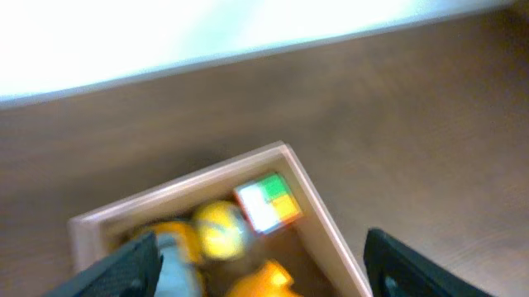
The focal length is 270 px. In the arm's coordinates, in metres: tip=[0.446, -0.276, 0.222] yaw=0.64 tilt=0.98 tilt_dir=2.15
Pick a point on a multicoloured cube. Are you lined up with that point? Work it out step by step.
Multicoloured cube: at (267, 200)
Where the gripper would land if lowered straight down: (245, 280)
Offset right in the image ≈ 0.020 m
Offset up in the image ≈ 0.076 m
Image right, in the arm's axes = (cos(yaw), sin(yaw)) = (cos(0.64), sin(0.64)) = (0.802, 0.597)
Image up, in the arm's axes = (-sin(yaw), cos(yaw)) = (-0.597, 0.802)
Move = offset right · image right + offset up · image up = 0.020 · (0.802, 0.597) + 0.076 · (-0.597, 0.802) = (-0.029, 0.073) m
Goal = tip + move = (0.446, -0.276) + (-0.029, 0.073) = (0.417, -0.203) m
Distance to move = √((-0.029)² + 0.073²) = 0.079 m
Lined up (within 0.02 m)? 0.079 ≥ 0.02, so no
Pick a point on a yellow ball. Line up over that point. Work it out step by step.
Yellow ball: at (223, 232)
Where the gripper would land if lowered straight down: (245, 280)
Offset right in the image ≈ -0.024 m
Offset up in the image ≈ 0.042 m
Image right, in the arm's axes = (cos(yaw), sin(yaw)) = (cos(0.64), sin(0.64)) = (0.802, 0.597)
Image up, in the arm's axes = (-sin(yaw), cos(yaw)) = (-0.597, 0.802)
Move = offset right · image right + offset up · image up = -0.024 · (0.802, 0.597) + 0.042 · (-0.597, 0.802) = (-0.044, 0.019) m
Goal = tip + move = (0.446, -0.276) + (-0.044, 0.019) = (0.402, -0.257) m
Distance to move = √((-0.044)² + 0.019²) = 0.048 m
Lined up before the move (within 0.02 m)? 0.048 ≥ 0.02, so no
